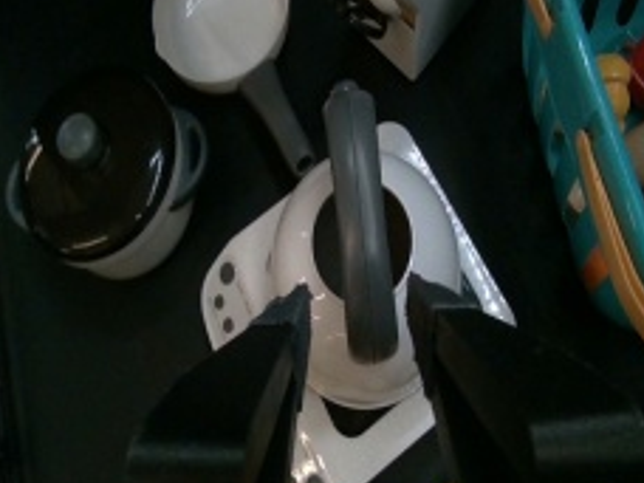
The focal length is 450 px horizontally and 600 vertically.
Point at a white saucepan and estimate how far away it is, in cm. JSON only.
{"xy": [227, 4], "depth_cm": 40.1}
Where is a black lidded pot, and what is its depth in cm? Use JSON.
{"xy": [94, 173], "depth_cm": 29.9}
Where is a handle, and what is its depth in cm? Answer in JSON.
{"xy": [348, 201], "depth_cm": 19.7}
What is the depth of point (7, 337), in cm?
34.9
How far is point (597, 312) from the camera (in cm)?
31.7
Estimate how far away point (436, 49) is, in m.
0.370
